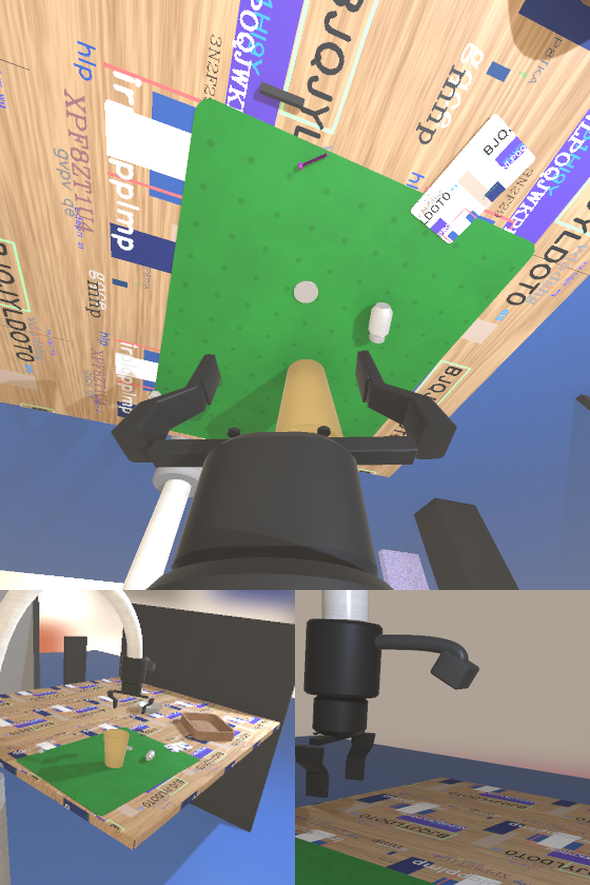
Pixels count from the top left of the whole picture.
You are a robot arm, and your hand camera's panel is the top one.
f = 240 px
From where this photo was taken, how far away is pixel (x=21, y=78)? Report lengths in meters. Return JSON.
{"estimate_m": 0.176}

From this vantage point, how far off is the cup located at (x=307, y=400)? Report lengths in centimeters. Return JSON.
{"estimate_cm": 23.9}

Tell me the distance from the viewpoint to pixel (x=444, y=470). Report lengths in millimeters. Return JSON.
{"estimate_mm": 1556}

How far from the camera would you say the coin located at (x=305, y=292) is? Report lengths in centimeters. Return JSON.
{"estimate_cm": 25.3}

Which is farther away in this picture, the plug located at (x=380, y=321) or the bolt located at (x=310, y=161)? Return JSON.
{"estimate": "plug"}

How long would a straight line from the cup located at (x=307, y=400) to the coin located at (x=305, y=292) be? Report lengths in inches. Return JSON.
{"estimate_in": 4.3}

